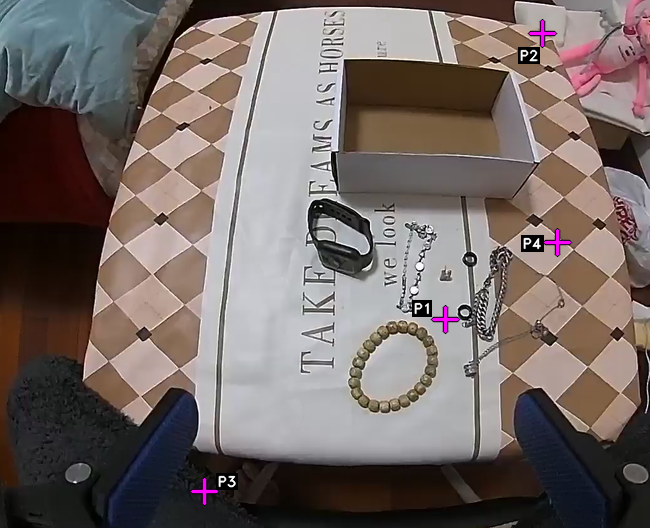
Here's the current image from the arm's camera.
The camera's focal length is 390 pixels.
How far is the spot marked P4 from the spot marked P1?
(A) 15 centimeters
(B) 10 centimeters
A
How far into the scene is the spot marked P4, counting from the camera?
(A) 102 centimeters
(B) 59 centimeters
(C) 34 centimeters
C
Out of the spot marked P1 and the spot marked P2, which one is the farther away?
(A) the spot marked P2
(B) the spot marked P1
A
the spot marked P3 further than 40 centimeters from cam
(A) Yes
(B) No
B
